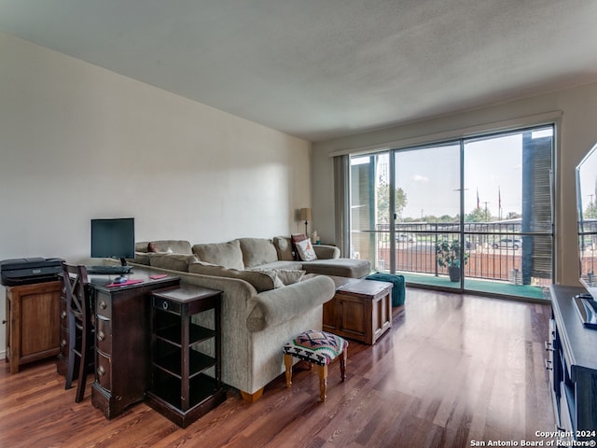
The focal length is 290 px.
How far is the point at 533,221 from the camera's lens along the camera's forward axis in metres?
4.09

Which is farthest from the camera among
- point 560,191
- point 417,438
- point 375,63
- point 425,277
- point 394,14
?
point 425,277

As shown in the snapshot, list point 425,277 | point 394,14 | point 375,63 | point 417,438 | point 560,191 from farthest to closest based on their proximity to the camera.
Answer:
point 425,277, point 560,191, point 375,63, point 394,14, point 417,438

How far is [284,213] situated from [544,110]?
4.10 m

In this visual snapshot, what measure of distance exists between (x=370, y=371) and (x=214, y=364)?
4.00ft

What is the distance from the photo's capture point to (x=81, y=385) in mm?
1934

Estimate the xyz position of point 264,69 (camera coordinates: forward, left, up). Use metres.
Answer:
(3.09, 0.36, 1.63)

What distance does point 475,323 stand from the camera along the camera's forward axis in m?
3.29

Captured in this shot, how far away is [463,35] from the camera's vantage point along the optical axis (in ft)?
8.31

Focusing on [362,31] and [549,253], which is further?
[549,253]

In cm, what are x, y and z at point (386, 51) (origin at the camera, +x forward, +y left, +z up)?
(277, -83, 163)

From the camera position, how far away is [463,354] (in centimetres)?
255

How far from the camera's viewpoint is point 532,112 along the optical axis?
3.92m

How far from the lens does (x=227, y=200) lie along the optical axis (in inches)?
175

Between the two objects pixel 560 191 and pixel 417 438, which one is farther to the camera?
pixel 560 191

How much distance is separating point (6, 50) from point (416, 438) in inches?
166

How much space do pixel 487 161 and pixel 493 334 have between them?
105 inches

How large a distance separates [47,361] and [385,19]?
3984mm

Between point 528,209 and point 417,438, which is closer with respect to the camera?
point 417,438

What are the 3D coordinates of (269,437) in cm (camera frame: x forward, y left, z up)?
(161, 16, -117)

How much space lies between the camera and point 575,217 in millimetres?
3678

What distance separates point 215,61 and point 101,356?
2711 millimetres

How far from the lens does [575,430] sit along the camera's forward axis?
3.21 ft
